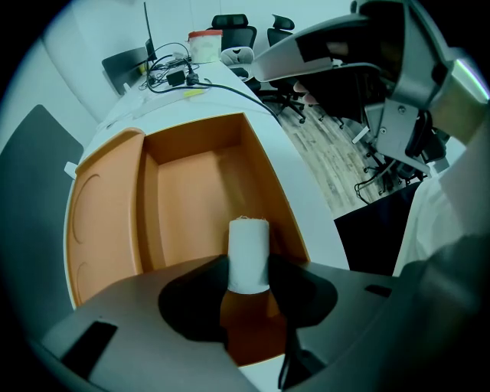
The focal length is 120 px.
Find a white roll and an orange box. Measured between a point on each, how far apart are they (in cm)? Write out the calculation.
White roll: pixel (249, 243), depth: about 9.3 cm
Orange box: pixel (268, 184), depth: about 11.5 cm
Offset across the image: about 5.6 cm
Depth offset = 11.5 - 9.3 = 2.2 cm
Total distance = sqrt(offset across the image^2 + depth offset^2) = sqrt(5.6^2 + 2.2^2) = 6.0 cm
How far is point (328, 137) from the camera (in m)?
1.32
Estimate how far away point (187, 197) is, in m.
0.14
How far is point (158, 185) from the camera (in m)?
0.14
